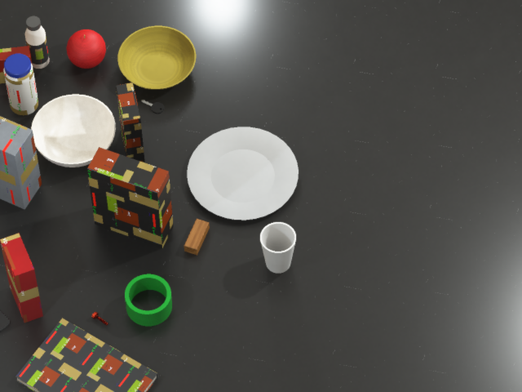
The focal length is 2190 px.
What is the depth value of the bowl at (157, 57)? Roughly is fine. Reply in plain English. The estimated depth of the bowl at (157, 57) from the camera is 4.7 m.
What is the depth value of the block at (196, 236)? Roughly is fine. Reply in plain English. The estimated depth of the block at (196, 236) from the camera is 4.5 m.
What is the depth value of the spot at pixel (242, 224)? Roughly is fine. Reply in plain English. The estimated depth of the spot at pixel (242, 224) from the camera is 4.5 m.
